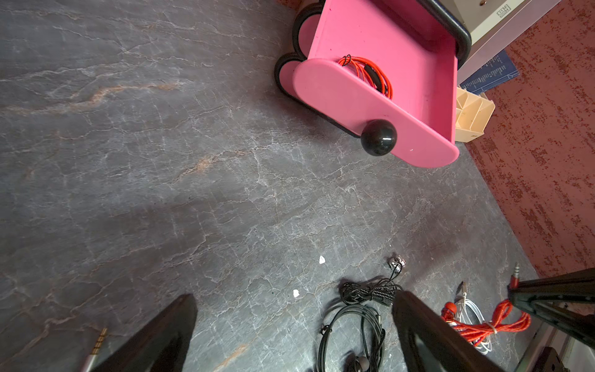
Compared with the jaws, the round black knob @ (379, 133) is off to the right.
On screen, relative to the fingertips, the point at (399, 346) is lower.
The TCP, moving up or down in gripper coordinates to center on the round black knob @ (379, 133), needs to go 4.4 centimetres up.
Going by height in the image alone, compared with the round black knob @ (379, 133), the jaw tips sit lower.
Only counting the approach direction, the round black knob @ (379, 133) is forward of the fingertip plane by 11.5 centimetres.
